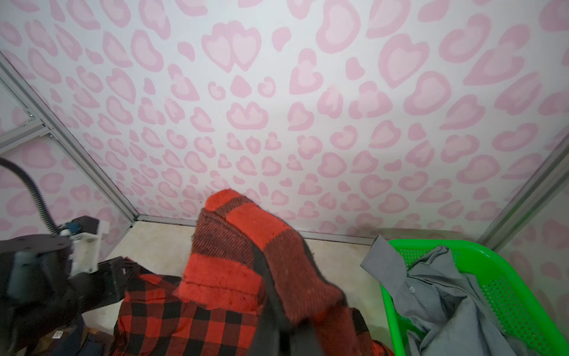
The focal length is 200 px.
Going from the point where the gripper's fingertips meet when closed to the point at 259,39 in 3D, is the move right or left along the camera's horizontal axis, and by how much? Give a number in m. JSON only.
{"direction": "left", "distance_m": 0.042}

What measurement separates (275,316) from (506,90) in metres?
0.48

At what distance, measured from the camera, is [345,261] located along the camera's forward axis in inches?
22.09

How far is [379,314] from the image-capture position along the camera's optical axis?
1.520 ft

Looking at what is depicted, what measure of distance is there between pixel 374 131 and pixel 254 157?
293 mm

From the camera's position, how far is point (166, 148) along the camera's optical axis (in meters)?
0.57

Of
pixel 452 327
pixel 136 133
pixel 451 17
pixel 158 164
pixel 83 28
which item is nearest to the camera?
pixel 451 17

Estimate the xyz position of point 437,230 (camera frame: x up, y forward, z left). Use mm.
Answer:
(-130, 545, -423)

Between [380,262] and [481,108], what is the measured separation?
329 millimetres

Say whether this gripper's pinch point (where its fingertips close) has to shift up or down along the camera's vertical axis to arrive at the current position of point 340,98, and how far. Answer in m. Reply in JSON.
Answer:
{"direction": "up", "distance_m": 0.199}

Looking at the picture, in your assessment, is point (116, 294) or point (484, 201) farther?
point (484, 201)

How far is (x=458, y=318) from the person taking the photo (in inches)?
14.63

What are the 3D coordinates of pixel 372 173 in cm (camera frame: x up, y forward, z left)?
(1.3, 47.9, -21.6)

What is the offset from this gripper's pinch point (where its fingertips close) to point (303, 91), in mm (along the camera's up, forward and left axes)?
(215, 306, -42)

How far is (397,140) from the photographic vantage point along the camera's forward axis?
0.42m

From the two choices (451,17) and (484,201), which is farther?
(484,201)

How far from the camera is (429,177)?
45.3 centimetres

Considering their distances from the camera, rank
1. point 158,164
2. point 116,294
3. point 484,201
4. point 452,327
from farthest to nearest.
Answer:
point 158,164 > point 484,201 > point 452,327 > point 116,294

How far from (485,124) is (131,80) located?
2.422ft

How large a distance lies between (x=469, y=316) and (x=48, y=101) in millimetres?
1099

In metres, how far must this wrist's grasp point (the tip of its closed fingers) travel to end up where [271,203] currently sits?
0.53

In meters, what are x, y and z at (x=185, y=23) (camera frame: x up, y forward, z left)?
(0.271, 0.371, 0.181)

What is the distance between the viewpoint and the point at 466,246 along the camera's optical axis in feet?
1.48

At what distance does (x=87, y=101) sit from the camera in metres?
0.52

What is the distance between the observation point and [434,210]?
1.661 feet

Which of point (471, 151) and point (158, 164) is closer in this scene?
point (471, 151)

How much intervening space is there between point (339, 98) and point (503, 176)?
14.90 inches
